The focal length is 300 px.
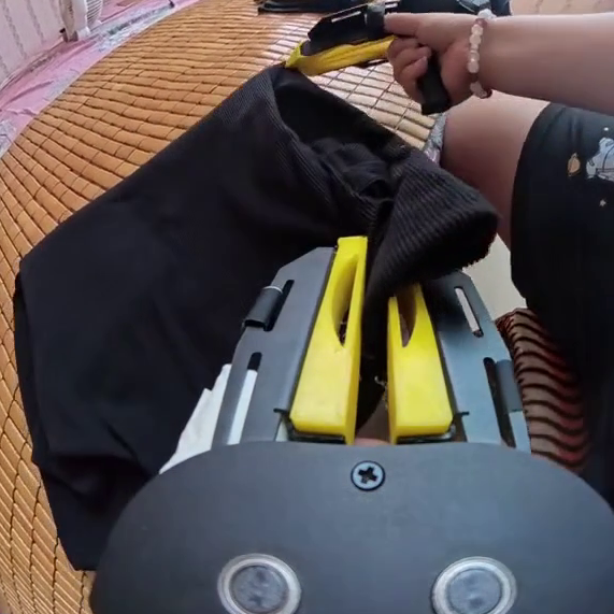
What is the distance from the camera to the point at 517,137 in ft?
0.683

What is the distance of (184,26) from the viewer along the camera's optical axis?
1.611 ft

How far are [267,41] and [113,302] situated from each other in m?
0.483

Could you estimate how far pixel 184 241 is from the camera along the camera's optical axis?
25.2 cm

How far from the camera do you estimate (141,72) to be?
424 millimetres

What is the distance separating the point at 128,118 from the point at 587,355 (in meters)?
0.623

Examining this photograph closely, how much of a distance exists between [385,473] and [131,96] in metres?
0.597

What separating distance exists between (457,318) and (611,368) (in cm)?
18.7

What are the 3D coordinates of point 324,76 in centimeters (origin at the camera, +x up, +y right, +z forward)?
(31.2, 0.8, 33.8)

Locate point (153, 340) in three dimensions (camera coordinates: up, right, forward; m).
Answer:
(-0.032, -0.128, 0.243)

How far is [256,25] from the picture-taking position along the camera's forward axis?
43.7cm

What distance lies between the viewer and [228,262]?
24.6cm

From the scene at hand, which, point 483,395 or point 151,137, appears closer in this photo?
point 483,395

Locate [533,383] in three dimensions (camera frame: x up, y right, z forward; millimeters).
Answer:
(-72, 174, 197)

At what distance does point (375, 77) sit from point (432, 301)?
0.391 metres

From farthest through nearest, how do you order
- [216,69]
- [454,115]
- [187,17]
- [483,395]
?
[187,17] > [216,69] > [454,115] > [483,395]

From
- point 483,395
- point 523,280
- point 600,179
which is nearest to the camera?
point 483,395

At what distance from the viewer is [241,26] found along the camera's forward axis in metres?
0.444

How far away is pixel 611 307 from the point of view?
0.468 ft

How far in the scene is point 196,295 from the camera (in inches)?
9.77

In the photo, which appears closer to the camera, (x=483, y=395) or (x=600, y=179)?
(x=483, y=395)

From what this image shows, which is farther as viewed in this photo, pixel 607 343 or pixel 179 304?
pixel 179 304

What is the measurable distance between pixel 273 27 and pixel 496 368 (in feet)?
2.162
